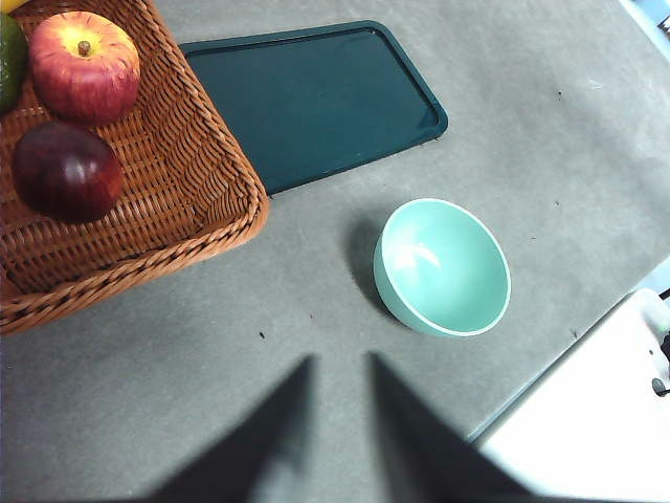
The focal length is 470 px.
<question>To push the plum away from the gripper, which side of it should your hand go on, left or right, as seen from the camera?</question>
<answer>right</answer>
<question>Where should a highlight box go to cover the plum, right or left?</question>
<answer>left</answer>
